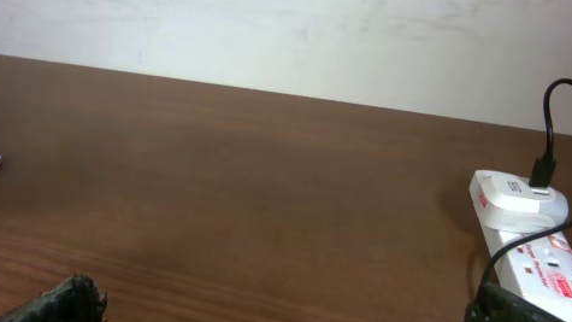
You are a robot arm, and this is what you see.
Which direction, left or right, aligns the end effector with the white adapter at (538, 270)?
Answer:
right
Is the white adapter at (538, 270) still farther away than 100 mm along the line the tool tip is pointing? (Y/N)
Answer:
Y
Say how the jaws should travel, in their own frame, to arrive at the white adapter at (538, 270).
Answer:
195 mm right, 137 mm down, 168 mm forward
